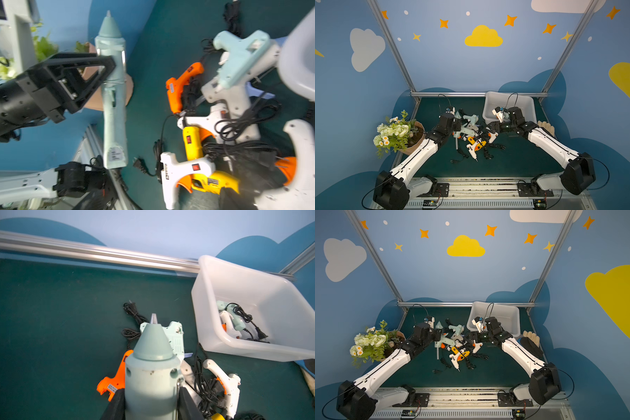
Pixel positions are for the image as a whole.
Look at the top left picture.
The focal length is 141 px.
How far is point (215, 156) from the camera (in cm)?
24.2
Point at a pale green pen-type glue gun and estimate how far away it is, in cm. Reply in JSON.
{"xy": [114, 112], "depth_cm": 19.3}
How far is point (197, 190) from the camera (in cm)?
28.7
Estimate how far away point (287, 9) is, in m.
0.27
